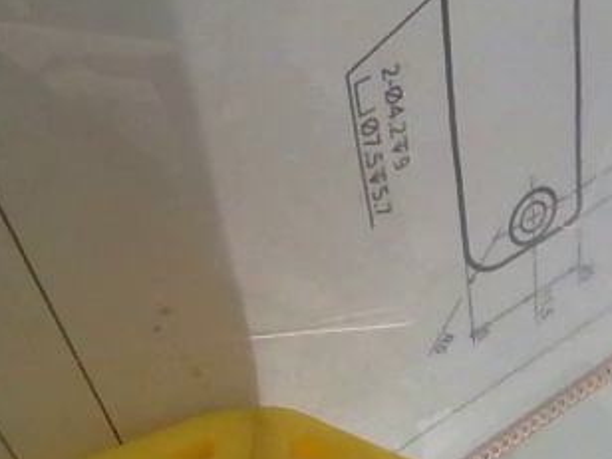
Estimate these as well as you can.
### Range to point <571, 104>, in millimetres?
100 mm

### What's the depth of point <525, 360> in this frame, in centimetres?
12.1 cm

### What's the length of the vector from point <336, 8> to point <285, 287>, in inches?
1.2 in

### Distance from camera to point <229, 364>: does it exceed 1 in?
yes

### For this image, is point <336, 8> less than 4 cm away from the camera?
no

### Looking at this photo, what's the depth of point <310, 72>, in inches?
3.0 in

